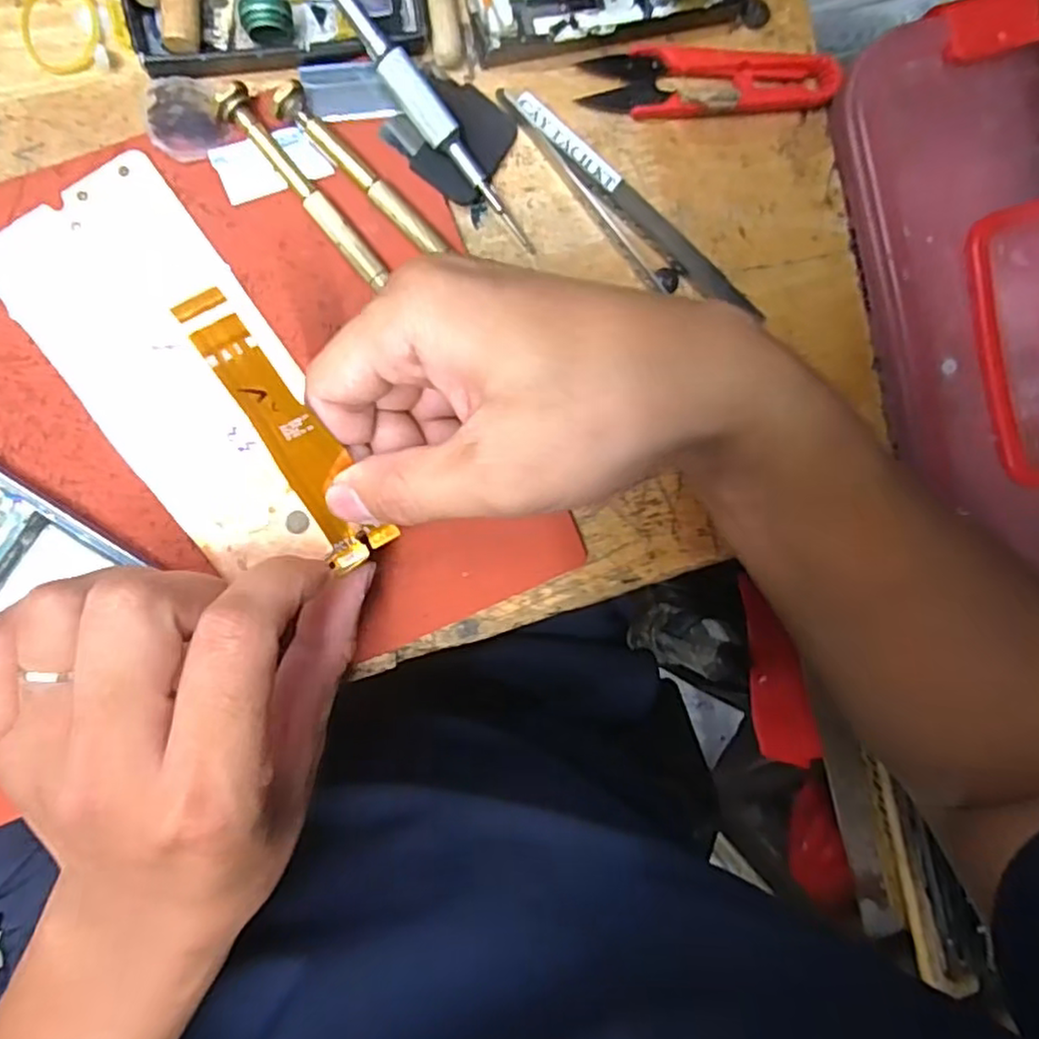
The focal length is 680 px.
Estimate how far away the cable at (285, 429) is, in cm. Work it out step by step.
Opposite edges: (192, 296), (371, 556)
Real size ≈ 9.7 cm
Size in the image = sqrt((371 - 192)^2 + (556 - 296)^2) = 316 px
Distance from the camera = focal length * real size / size in the image = 680 * 9.7 / 316 = 20.9 cm
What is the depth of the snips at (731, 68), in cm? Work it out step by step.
Opposite edges: (578, 68), (841, 68)
Real size ≈ 10.1 cm
Size in the image = 841 - 578 = 263 px
Distance from the camera = focal length * real size / size in the image = 680 * 10.1 / 263 = 26.1 cm
